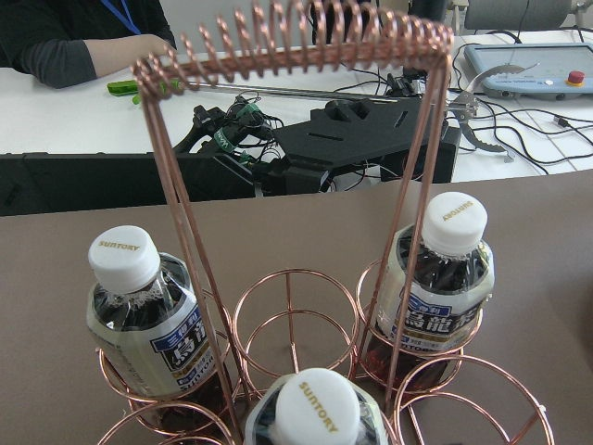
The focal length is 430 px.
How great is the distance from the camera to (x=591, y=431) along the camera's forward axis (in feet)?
1.125

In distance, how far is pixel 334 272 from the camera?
1.520 ft

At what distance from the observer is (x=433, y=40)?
0.405ft

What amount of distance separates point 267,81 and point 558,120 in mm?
605

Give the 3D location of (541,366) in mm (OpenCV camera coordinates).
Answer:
(218, 127, 384)

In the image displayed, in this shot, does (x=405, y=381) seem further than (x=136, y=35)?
No

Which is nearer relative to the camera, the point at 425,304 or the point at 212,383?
the point at 425,304

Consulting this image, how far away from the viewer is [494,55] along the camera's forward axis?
38.90 inches

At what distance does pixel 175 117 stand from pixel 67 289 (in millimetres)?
509

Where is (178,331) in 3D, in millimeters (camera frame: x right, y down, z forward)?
(-63, 56, 228)

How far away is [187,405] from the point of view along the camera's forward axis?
0.261m

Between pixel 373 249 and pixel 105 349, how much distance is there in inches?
12.53

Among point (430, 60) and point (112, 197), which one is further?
point (112, 197)

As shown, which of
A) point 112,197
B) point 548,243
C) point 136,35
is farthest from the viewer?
point 136,35

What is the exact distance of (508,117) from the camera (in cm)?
85.7

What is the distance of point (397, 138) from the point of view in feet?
1.935

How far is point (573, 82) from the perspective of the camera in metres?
0.865

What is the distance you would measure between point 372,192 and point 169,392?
14.42 inches

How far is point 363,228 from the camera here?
50.7cm

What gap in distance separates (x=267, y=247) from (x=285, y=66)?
0.377 metres

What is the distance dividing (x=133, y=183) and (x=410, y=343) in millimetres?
426

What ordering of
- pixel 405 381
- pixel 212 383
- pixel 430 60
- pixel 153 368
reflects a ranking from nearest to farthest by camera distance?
pixel 430 60 → pixel 153 368 → pixel 405 381 → pixel 212 383

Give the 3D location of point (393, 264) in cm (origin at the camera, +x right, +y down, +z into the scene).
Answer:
(5.7, 2.3, 25.4)
